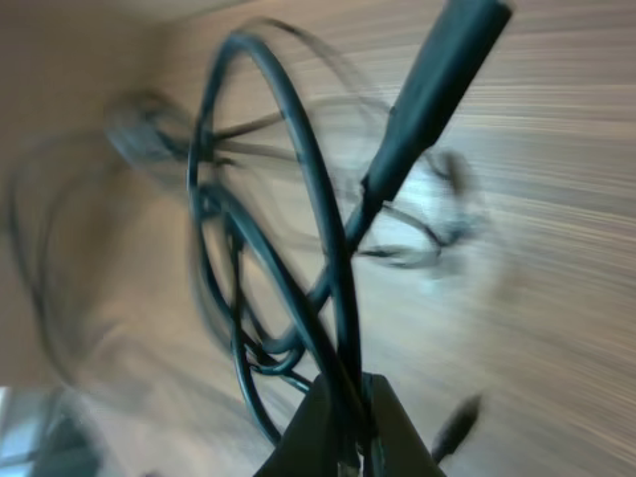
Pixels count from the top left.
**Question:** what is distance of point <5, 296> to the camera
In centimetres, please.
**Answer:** 84.1

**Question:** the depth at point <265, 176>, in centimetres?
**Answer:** 56.0

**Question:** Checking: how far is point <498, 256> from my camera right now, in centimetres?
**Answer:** 33.0

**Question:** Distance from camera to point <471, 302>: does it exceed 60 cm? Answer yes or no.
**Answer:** no

